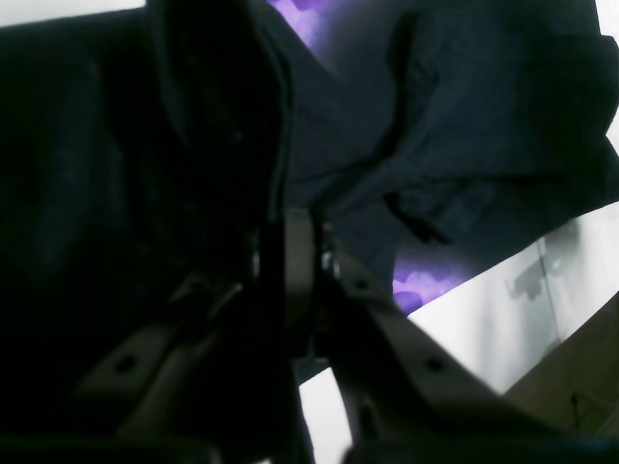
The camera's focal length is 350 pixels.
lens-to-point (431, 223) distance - 0.208 metres
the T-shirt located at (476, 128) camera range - 0.234 metres
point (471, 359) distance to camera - 0.258 metres
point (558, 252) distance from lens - 0.305 metres
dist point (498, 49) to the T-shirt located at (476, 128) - 0.065 metres
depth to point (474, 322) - 0.257 metres
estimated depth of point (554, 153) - 0.268 metres
